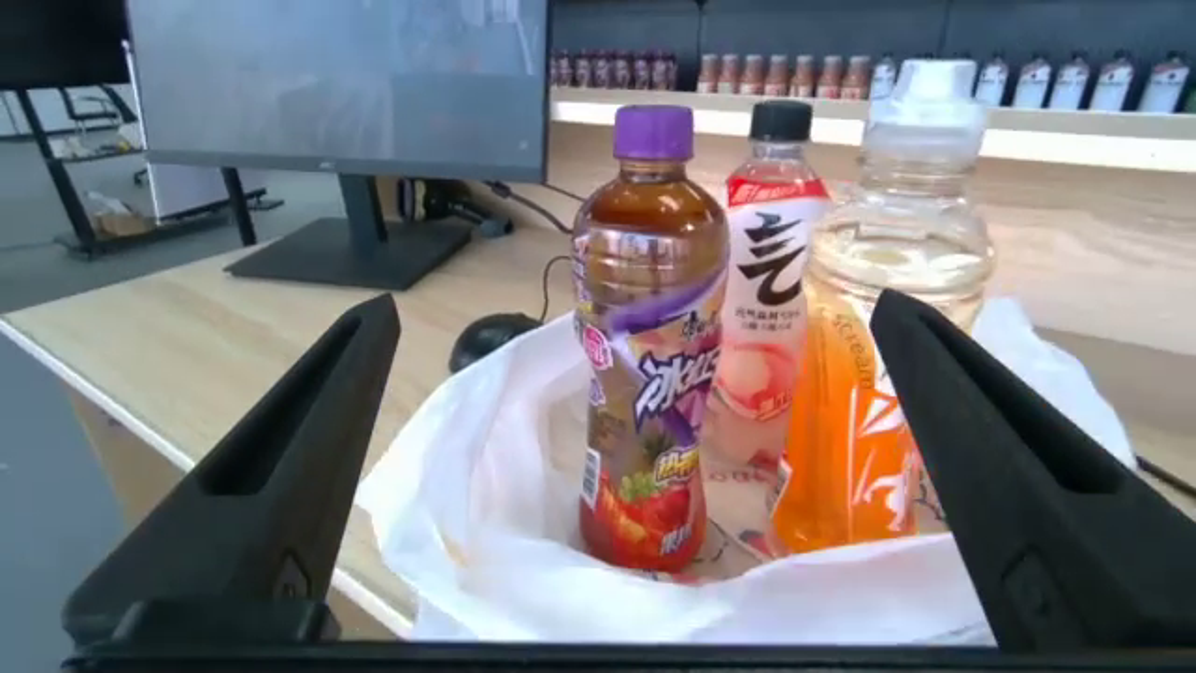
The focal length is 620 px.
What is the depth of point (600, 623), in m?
0.233
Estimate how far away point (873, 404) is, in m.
0.249
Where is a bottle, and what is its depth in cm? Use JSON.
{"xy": [649, 230], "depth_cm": 22.5}
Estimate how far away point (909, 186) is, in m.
0.222
